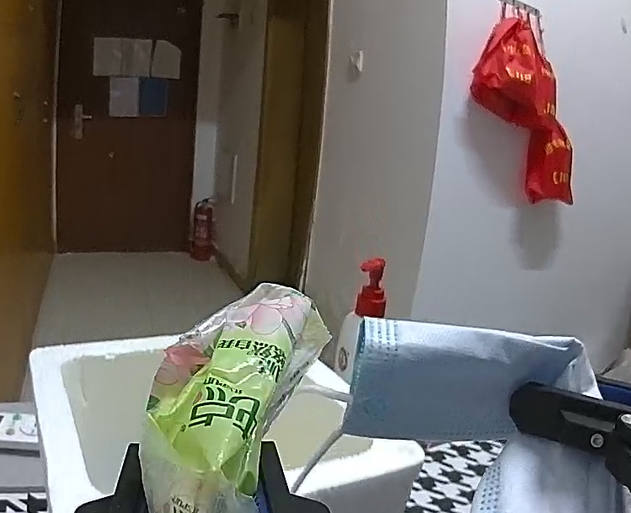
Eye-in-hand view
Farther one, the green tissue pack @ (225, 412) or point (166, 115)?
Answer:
point (166, 115)
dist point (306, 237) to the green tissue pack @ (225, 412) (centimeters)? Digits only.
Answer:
235.8
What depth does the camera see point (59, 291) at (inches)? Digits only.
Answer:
111.7
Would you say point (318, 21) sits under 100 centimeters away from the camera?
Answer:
no
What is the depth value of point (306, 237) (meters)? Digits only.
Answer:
2.446
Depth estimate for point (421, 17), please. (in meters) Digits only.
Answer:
1.533
